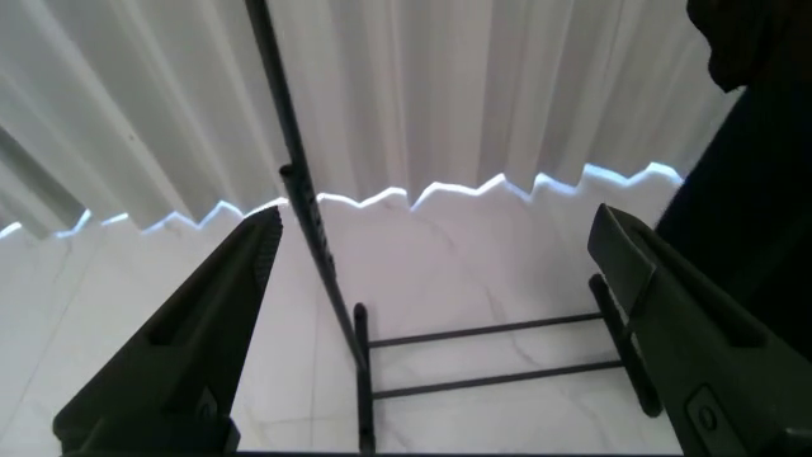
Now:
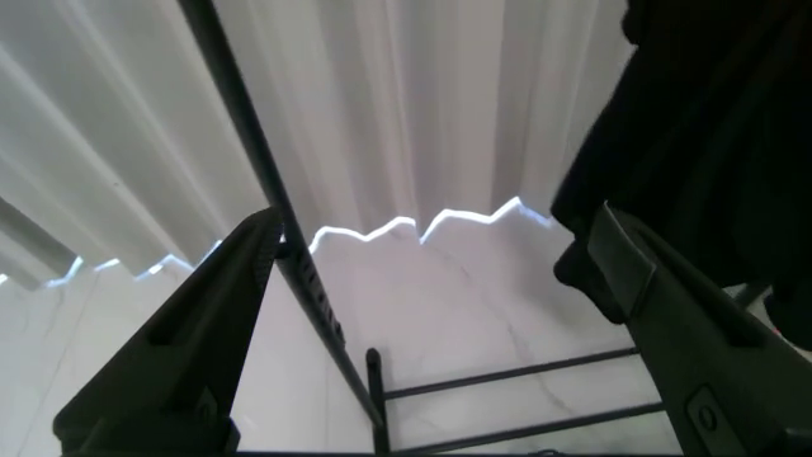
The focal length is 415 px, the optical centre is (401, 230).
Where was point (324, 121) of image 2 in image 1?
[326, 90]
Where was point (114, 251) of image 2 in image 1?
[124, 206]
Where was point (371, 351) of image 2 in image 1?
[358, 305]
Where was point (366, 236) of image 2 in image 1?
[360, 203]
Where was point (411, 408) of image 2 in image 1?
[393, 356]
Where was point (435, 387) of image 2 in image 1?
[416, 339]
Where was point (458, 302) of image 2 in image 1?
[442, 267]
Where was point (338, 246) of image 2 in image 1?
[334, 212]
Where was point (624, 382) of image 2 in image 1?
[587, 342]
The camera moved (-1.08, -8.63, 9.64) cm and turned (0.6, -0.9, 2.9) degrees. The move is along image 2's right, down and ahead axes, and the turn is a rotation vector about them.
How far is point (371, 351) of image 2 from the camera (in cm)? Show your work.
Match in image 1: (358, 305)
Lens distortion: small
With the camera's turn undone = (358, 305) rotated by (-0.6, 0.9, -2.9) degrees = (368, 311)
Disparity in y = 311 - 351 = -40 px
Pixels from centre = 311 - 230 = 81 px
Depth = (focal length * move down - pixels from centre * move ahead) / disparity = (415 * (-8.63) - 81 * 9.64) / (-40) = (-3581.45 - 780.84) / (-40) = -4362.29 / (-40) = 109.1 cm
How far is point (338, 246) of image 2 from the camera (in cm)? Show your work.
Match in image 1: (334, 212)
Lens distortion: small
With the camera's turn undone = (334, 212) rotated by (-0.6, 0.9, -2.9) degrees = (340, 220)
Disparity in y = 220 - 246 = -26 px
Pixels from centre = 220 - 230 = -10 px
Depth = (focal length * move down - pixels from centre * move ahead) / disparity = (415 * (-8.63) - (-10) * 9.64) / (-26) = (-3581.45 - (-96.4)) / (-26) = -3485.05 / (-26) = 134.0 cm
